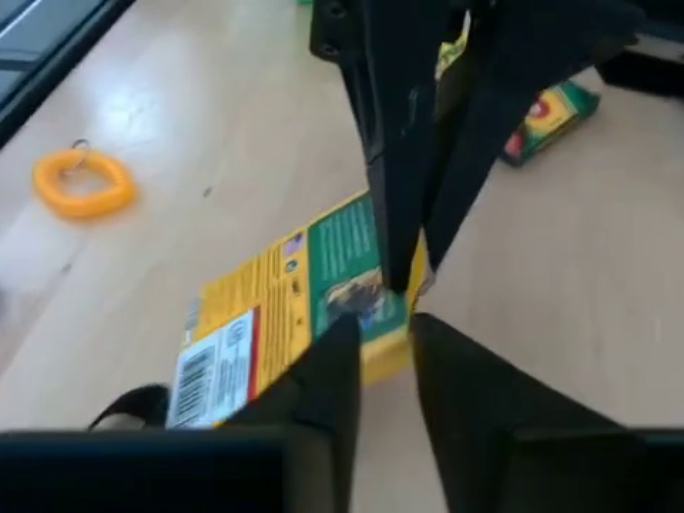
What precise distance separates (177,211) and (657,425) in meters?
0.226

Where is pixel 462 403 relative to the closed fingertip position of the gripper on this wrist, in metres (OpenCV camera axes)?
(0.007, 0.006, -0.034)

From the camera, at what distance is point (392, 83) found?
0.107 m

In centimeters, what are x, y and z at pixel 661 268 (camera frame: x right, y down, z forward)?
(13.9, 0.5, 19.8)

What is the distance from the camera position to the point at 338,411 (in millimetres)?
63

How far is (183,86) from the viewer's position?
0.987 ft

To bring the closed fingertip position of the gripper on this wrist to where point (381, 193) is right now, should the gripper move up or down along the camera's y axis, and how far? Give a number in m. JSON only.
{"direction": "up", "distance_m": 0.034}

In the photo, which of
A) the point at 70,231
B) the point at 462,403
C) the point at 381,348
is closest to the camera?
the point at 462,403

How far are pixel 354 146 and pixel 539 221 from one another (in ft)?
0.344

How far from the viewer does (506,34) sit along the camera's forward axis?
0.102m

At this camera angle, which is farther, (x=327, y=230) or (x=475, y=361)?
(x=327, y=230)

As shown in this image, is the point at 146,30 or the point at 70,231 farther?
the point at 146,30

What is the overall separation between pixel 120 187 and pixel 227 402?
15.9cm

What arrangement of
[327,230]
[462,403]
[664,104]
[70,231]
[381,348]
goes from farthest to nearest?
[664,104], [70,231], [327,230], [381,348], [462,403]

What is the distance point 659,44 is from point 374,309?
10.6 cm

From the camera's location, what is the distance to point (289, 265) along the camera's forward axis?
0.148 m

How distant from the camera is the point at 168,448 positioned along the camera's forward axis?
0.113 ft

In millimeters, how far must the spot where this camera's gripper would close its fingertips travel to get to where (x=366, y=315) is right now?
16

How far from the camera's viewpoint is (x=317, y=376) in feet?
0.235

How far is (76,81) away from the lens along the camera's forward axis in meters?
0.313

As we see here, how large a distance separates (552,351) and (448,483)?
11.6 cm

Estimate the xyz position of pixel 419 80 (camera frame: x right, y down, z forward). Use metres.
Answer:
(0.018, -0.041, 0.107)

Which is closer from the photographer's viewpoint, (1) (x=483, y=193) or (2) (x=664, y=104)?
(1) (x=483, y=193)

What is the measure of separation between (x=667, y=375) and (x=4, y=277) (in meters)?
0.291

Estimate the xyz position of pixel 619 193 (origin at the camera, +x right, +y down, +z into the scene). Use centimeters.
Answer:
(13.6, -3.1, 22.3)

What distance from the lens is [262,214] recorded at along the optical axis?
23.3 centimetres

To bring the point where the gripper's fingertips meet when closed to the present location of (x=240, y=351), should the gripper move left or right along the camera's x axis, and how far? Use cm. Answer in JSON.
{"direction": "left", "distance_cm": 4.3}
